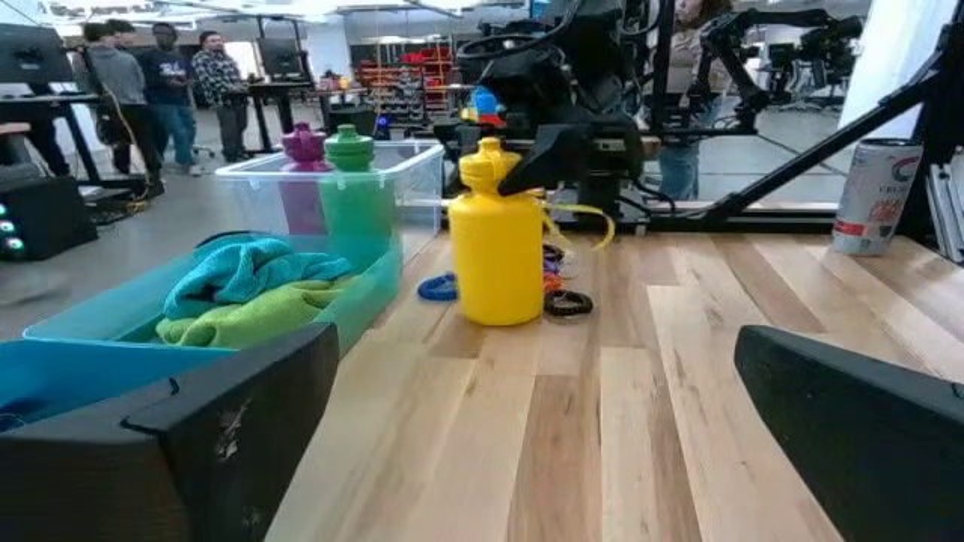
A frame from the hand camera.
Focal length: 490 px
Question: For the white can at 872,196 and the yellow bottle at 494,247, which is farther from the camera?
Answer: white can

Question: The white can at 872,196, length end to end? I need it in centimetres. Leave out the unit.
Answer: 15.0

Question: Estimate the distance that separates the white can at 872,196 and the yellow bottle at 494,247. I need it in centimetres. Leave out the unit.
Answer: 52.2

